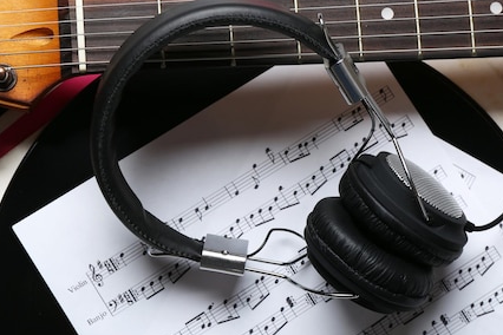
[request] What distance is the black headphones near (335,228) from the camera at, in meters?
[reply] around 0.536m
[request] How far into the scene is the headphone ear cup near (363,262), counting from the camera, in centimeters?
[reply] around 53.0cm
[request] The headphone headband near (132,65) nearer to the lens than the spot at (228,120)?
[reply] yes
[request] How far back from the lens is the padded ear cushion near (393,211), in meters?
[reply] around 0.527m
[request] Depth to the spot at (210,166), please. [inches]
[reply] around 23.7in
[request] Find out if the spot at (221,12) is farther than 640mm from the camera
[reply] no
